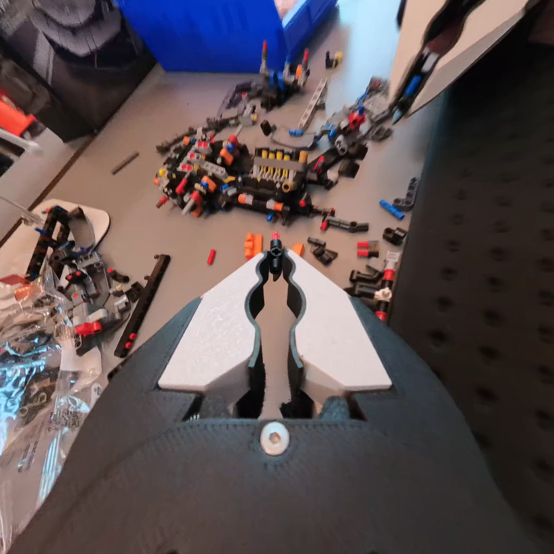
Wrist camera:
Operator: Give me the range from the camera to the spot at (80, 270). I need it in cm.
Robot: 23.4 cm
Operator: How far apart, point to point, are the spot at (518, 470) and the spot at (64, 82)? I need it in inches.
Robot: 24.7 in
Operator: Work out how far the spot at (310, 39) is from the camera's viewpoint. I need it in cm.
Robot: 34.8 cm
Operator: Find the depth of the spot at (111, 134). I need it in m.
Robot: 0.389 m
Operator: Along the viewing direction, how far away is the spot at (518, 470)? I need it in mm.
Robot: 107 mm
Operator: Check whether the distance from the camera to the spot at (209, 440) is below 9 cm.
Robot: Yes
